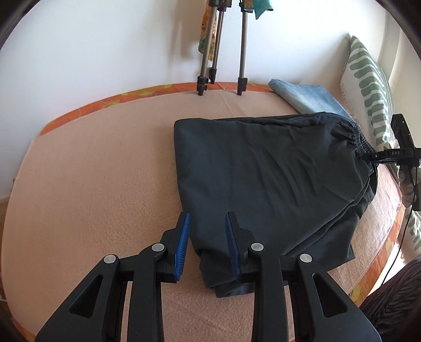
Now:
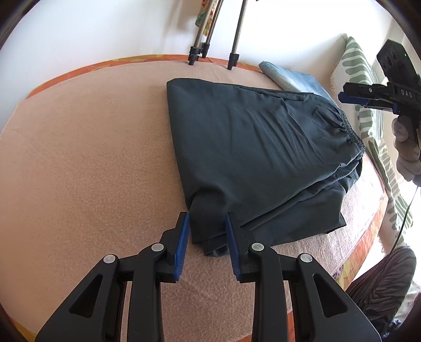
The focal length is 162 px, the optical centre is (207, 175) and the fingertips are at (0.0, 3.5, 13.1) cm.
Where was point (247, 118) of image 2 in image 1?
[250, 159]
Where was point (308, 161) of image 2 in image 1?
[315, 198]
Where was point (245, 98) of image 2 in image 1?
[249, 134]
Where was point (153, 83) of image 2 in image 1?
[163, 125]
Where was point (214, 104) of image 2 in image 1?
[216, 146]
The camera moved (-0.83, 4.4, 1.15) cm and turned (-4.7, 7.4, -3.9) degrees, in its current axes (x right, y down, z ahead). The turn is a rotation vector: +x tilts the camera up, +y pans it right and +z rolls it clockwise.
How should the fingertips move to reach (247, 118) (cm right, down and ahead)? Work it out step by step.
Match in image 1: (250, 159)
Lens distortion: too large to triangulate
Depth by eye ≈ 22.0 cm
Right of the camera ≈ 5.9 cm
Down from the camera ≈ -8.3 cm
From the fingertips = (right, down, depth) - fingertips = (5.9, -8.3, 22.0) - (0.0, 3.5, 13.1) = (5.9, -11.8, 8.9) cm
Would closing now pinch that exact spot? no
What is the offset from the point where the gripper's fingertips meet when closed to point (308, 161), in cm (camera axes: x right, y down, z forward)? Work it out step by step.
Match in image 1: (315, 198)
Lens distortion: too large to triangulate
Depth by eye ≈ 20.0 cm
Right of the camera ≈ 14.6 cm
Down from the camera ≈ -2.0 cm
From the fingertips = (right, down, depth) - fingertips = (14.6, -2.0, 20.0) - (0.0, 3.5, 13.1) = (14.6, -5.5, 6.9) cm
Would closing now pinch that exact spot? no
